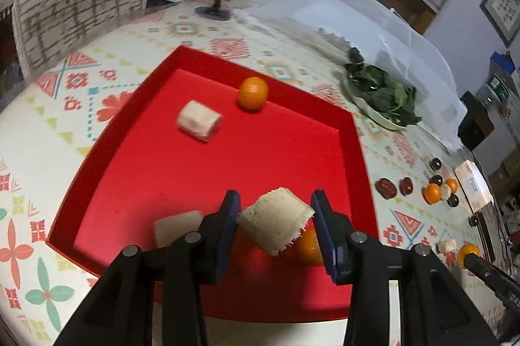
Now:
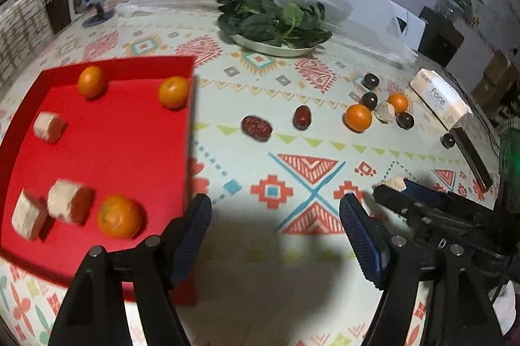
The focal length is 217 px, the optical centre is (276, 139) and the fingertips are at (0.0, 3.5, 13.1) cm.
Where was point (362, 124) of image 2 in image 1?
[435, 199]
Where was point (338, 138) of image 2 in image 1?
[420, 206]
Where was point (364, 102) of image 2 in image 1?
[434, 181]
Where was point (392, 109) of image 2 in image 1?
[449, 191]
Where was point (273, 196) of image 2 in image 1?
[394, 240]
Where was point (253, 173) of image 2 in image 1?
[384, 222]
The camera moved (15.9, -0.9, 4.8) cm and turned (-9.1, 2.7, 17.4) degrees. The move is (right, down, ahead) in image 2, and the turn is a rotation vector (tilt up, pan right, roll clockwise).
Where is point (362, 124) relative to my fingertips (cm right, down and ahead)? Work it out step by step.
In image 1: (435, 199)
Lens distortion: too large to triangulate
Depth ≈ 25.0 cm
Right of the camera ≈ 10.5 cm
Down from the camera ≈ -1.8 cm
From the fingertips = (right, down, depth) - fingertips = (10.5, -1.8, 25.0) - (0.0, 3.5, 13.1) = (10.5, -5.3, 11.9) cm
Between the fingers? no
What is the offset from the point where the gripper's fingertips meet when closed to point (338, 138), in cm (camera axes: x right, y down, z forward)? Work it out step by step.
In image 1: (420, 206)
Lens distortion: too large to triangulate
Depth ≈ 25.0 cm
Right of the camera ≈ 7.4 cm
Down from the camera ≈ -0.1 cm
From the fingertips = (right, down, depth) - fingertips = (7.4, -0.1, 25.0) - (0.0, 3.5, 13.1) = (7.4, -3.6, 11.9) cm
Between the fingers? no
